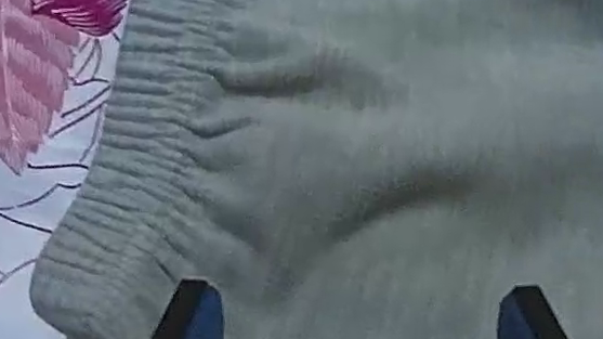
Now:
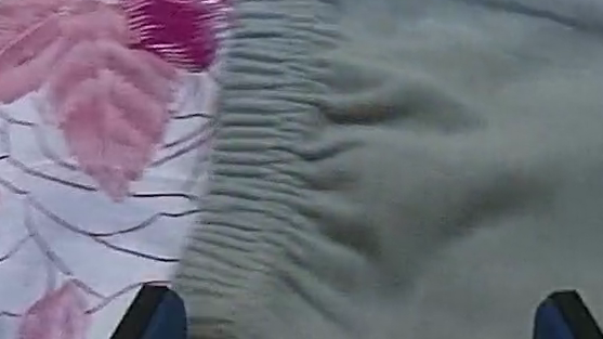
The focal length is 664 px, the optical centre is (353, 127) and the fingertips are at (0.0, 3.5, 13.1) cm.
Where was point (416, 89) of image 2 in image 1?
[326, 56]
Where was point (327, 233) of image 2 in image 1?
[212, 218]
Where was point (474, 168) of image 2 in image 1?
[386, 145]
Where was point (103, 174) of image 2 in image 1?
[3, 147]
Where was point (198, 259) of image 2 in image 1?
[72, 239]
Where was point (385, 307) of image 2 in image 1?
[270, 303]
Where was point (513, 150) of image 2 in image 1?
[433, 124]
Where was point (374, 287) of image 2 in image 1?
[258, 281]
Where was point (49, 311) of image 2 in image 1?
out of view
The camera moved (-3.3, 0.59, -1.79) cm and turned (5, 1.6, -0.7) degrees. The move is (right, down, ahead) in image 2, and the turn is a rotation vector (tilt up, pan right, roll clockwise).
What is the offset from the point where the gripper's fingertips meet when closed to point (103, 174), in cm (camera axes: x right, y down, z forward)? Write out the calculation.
Same point in image 1: (3, 147)
Lens distortion: too large to triangulate
Depth by eye ≈ 19.2 cm
Right of the camera ≈ -7.6 cm
Down from the camera ≈ 1.4 cm
From the fingertips = (right, down, depth) - fingertips = (-7.6, 1.4, 19.2) - (0.0, 3.5, 13.1) = (-7.6, -2.1, 6.1) cm
If I closed now, would that point be between the fingertips? no
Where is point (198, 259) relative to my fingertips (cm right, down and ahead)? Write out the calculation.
Same point in image 1: (72, 239)
Lens distortion: too large to triangulate
Depth by eye ≈ 15.1 cm
Right of the camera = (x - centre x) * depth / focal length = (198 - 353) * 15.1 / 664 = -3.5 cm
Down from the camera = (y - centre y) * depth / focal length = (259 - 127) * 15.1 / 664 = 3.0 cm
From the fingertips = (right, down, depth) - fingertips = (-3.5, 3.0, 15.1) - (0.0, 3.5, 13.1) = (-3.5, -0.5, 2.0) cm
If I closed now, would that point be between the fingertips? no
